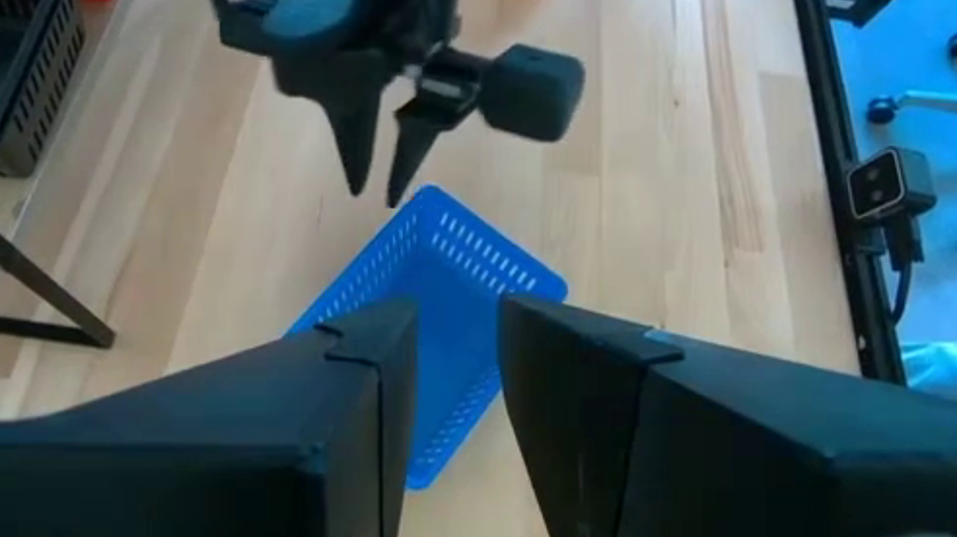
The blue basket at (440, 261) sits 34.6 centimeters from the gripper's fingertips.
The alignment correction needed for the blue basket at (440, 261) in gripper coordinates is 2.1 centimeters to the right and 12.6 centimeters down.
